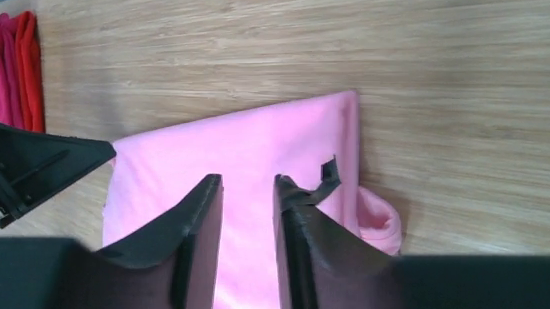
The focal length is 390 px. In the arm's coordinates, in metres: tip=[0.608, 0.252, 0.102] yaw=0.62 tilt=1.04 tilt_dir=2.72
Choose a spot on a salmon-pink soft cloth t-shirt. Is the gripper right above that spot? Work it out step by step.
Salmon-pink soft cloth t-shirt: at (248, 146)
Going straight down, the gripper lands at: (335, 170)
Error right in the image ≈ -0.067 m
Error up in the image ≈ 0.010 m
Image right, in the arm's axes = (cos(yaw), sin(yaw)) = (cos(0.62), sin(0.62)) = (0.814, 0.581)
Image up, in the arm's axes = (-sin(yaw), cos(yaw)) = (-0.581, 0.814)
Move = error right × image right + error up × image up = -0.067 × (0.814, 0.581) + 0.010 × (-0.581, 0.814) = (-0.060, -0.031) m
Target = tip + move = (0.608, 0.252) + (-0.060, -0.031) = (0.548, 0.221) m
Distance to move = √((-0.060)² + (-0.031)²) = 0.068 m
Lined up (within 0.02 m)? 0.068 ≥ 0.02, so no
